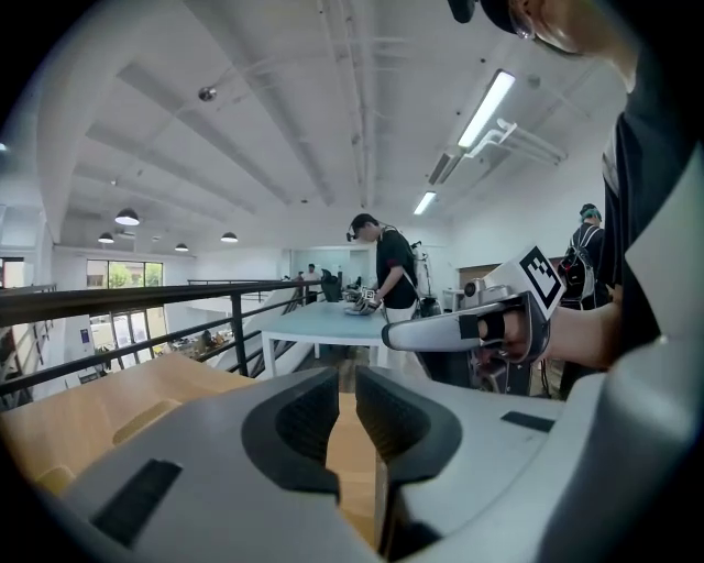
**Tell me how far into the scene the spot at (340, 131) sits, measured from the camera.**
2.37 m

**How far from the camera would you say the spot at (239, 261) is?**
5.71 m

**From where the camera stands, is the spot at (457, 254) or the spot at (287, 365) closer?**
the spot at (287, 365)

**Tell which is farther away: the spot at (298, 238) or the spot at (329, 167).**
the spot at (298, 238)

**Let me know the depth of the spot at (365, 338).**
0.90 m

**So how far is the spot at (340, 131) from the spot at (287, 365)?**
3.71 m

